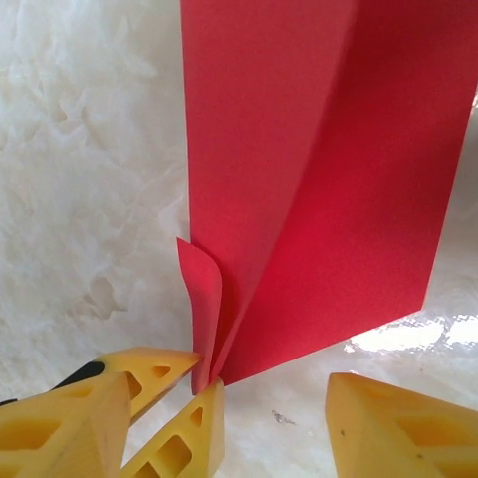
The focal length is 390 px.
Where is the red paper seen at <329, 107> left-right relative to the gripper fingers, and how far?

I'd say 29 mm right.

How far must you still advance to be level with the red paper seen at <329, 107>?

Something like 50 mm.

